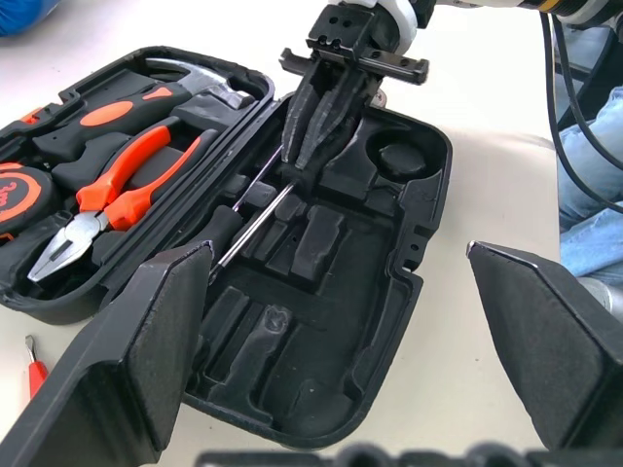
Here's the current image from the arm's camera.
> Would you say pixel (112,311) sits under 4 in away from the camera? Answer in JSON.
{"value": true}
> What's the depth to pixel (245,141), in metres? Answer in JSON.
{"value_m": 0.270}
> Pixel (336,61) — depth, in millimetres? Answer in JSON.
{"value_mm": 244}
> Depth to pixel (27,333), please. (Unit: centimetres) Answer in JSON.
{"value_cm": 21.0}
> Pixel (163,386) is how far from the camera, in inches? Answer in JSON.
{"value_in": 2.7}
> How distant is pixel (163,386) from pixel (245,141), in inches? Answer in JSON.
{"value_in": 8.8}
